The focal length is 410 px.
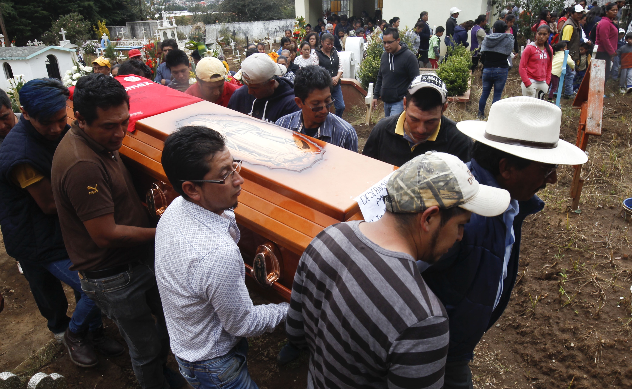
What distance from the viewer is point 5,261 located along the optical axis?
165 inches

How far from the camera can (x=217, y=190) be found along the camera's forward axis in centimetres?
151

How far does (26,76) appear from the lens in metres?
13.4

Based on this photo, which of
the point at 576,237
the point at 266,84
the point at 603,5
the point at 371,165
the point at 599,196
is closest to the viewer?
the point at 371,165

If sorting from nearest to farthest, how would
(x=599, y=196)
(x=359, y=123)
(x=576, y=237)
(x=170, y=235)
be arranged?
(x=170, y=235), (x=576, y=237), (x=599, y=196), (x=359, y=123)

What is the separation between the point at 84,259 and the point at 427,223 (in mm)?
1673

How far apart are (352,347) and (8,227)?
87.3 inches

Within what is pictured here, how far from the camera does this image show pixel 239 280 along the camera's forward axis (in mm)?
1471

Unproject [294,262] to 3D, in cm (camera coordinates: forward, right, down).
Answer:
(188, -10, 31)

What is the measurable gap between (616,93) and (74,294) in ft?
32.7

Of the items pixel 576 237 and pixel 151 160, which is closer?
pixel 151 160

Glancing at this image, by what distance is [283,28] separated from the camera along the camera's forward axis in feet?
87.3

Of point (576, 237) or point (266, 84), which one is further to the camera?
point (576, 237)

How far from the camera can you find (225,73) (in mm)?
3706

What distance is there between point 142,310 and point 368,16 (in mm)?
17852

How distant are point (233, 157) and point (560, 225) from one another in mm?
3301

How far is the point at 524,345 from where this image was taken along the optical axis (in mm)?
2769

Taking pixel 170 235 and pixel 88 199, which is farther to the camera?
pixel 88 199

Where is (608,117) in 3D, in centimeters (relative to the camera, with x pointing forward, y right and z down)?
(696, 489, -129)

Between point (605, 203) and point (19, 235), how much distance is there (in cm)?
507

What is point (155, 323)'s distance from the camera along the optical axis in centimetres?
232

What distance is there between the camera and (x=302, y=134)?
2.55 metres

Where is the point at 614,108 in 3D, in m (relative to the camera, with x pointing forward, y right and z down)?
(7.26, 5.21, -1.51)
